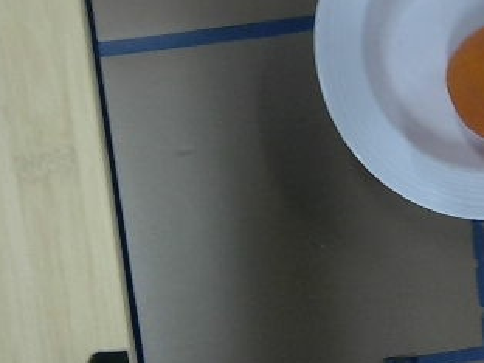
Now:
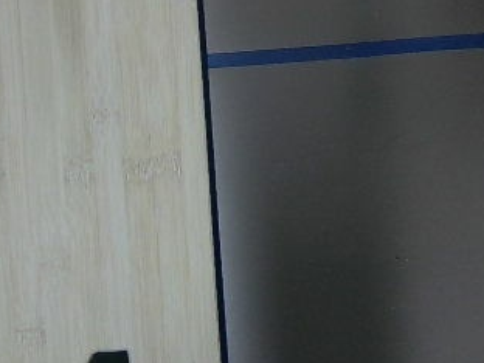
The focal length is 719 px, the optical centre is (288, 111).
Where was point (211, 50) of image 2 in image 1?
[102, 38]
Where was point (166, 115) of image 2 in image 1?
[57, 108]
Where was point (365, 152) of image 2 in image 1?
[270, 135]
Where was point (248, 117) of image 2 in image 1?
[146, 105]
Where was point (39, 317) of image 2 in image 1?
out of view
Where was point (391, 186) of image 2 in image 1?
[300, 169]
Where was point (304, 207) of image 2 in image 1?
[211, 195]
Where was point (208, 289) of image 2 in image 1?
[114, 286]
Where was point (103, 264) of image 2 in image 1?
[1, 267]
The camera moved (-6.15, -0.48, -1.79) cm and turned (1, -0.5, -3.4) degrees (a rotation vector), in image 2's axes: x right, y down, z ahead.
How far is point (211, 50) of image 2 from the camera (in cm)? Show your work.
In image 1: (102, 38)
Lens distortion: small
With the camera's turn undone = (102, 38) rotated by (-1, 0.5, 3.4) degrees = (113, 40)
Disparity in x = 113 - 211 = -98 px
Pixels from centre = 113 - 288 = -175 px
Depth = (focal length * move right - pixels from centre * move ahead) / disparity = (719 * (-6.15) - (-175) * (-1.79)) / (-98) = (-4421.85 - 313.25) / (-98) = -4735.1 / (-98) = 48.3 cm
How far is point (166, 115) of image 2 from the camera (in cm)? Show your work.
In image 1: (57, 108)
Lens distortion: small
With the camera's turn undone = (57, 108) rotated by (-1, 0.5, 3.4) degrees = (64, 107)
Disparity in x = 64 - 166 = -102 px
Pixels from centre = 64 - 288 = -224 px
Depth = (focal length * move right - pixels from centre * move ahead) / disparity = (719 * (-6.15) - (-224) * (-1.79)) / (-102) = (-4421.85 - 400.96) / (-102) = -4822.81 / (-102) = 47.3 cm
